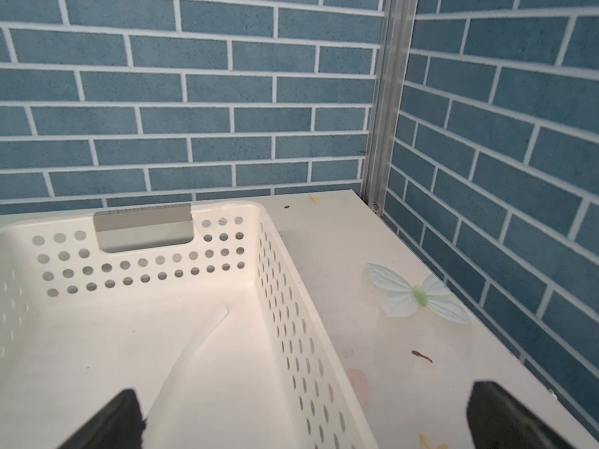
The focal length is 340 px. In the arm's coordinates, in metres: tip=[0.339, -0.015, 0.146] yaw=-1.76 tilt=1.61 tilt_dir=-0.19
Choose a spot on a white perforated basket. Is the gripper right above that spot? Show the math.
White perforated basket: pixel (58, 323)
Spot straight below the gripper: below the image
Offset right in the image ≈ -0.207 m
Offset up in the image ≈ 0.163 m
Image right, in the arm's axes = (cos(yaw), sin(yaw)) = (cos(-1.76), sin(-1.76)) = (-0.188, -0.982)
Image up, in the arm's axes = (-sin(yaw), cos(yaw)) = (0.982, -0.188)
Move = offset right * image right + offset up * image up = -0.207 * (-0.188, -0.982) + 0.163 * (0.982, -0.188) = (0.199, 0.173) m
Goal = tip + move = (0.339, -0.015) + (0.199, 0.173) = (0.538, 0.158) m
Distance to move = sqrt(0.199^2 + 0.173^2) = 0.264 m
Lined up (within 0.02 m)? 0.264 >= 0.02, so no
